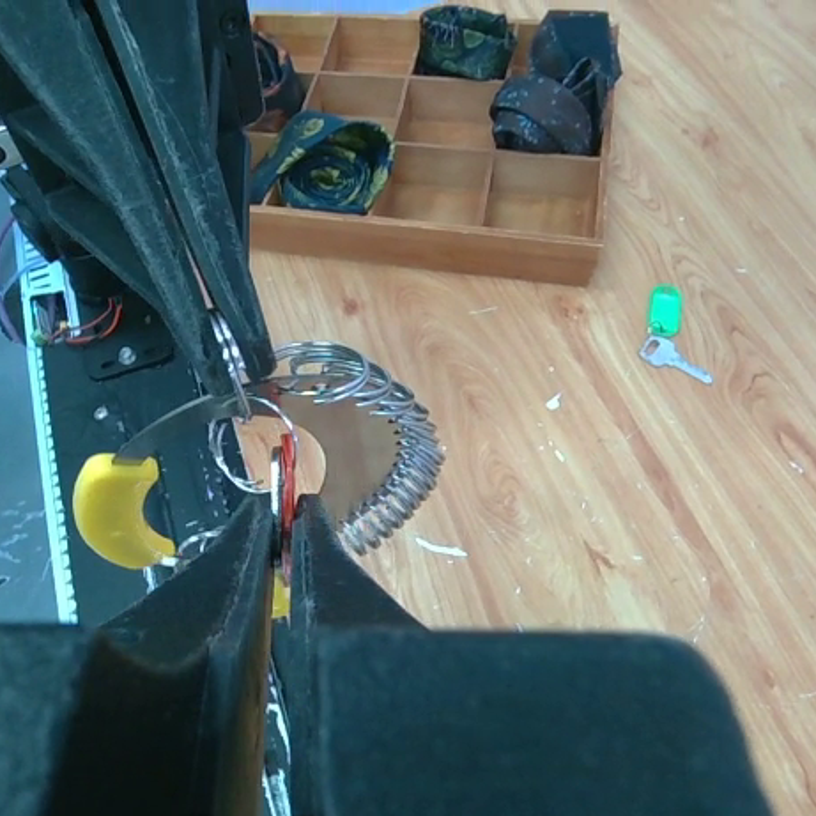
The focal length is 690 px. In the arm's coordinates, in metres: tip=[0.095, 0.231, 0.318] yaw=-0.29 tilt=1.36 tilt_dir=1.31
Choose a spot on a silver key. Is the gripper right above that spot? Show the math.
Silver key: pixel (661, 353)
Where the gripper would land: (354, 691)
Gap right in the image ~ 0.230 m
Gap up in the image ~ 0.229 m
Image right, in the arm's axes = (cos(yaw), sin(yaw)) = (cos(-0.29), sin(-0.29)) = (0.958, -0.286)
Image up, in the arm's axes = (-sin(yaw), cos(yaw)) = (0.286, 0.958)
Move = gap right * image right + gap up * image up = 0.230 * (0.958, -0.286) + 0.229 * (0.286, 0.958) = (0.286, 0.154) m
New position = tip + move = (0.095, 0.231) + (0.286, 0.154) = (0.381, 0.385) m
Distance to move = sqrt(0.286**2 + 0.154**2) = 0.325 m
Lined up (within 0.02 m)? 0.325 >= 0.02, so no
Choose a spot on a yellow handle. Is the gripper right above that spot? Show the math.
Yellow handle: pixel (110, 494)
Where the gripper would land: (354, 691)
Gap right in the image ~ -0.039 m
Gap up in the image ~ 0.004 m
Image right, in the arm's axes = (cos(yaw), sin(yaw)) = (cos(-0.29), sin(-0.29)) = (0.958, -0.286)
Image up, in the arm's axes = (-sin(yaw), cos(yaw)) = (0.286, 0.958)
Move = gap right * image right + gap up * image up = -0.039 * (0.958, -0.286) + 0.004 * (0.286, 0.958) = (-0.036, 0.015) m
New position = tip + move = (0.095, 0.231) + (-0.036, 0.015) = (0.059, 0.246) m
Distance to move = sqrt((-0.036)**2 + 0.015**2) = 0.039 m
Lined up (within 0.02 m)? 0.039 >= 0.02, so no
